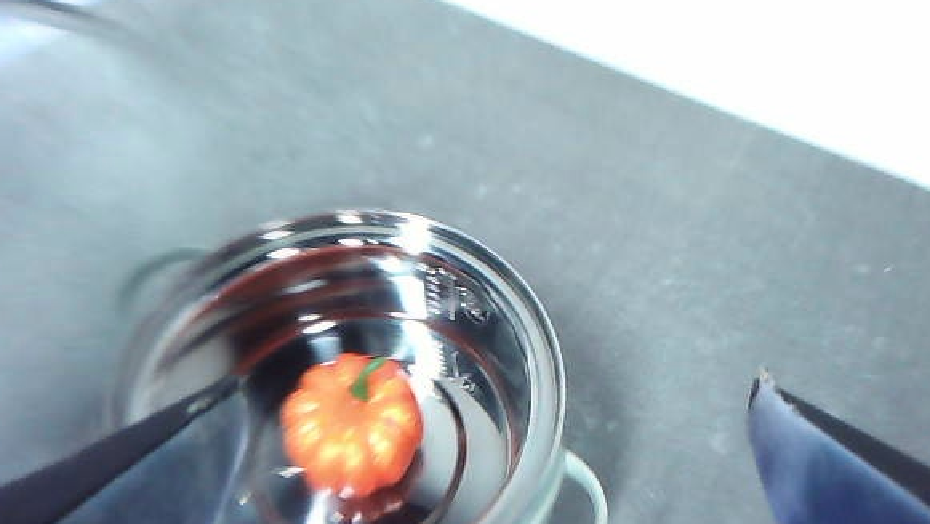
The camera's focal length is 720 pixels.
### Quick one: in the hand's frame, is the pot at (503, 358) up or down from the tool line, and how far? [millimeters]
144mm down

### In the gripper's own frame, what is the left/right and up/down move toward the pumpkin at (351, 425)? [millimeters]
81mm to the left, 159mm down

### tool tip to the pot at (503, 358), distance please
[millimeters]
307mm

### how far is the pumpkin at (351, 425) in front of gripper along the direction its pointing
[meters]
0.223m

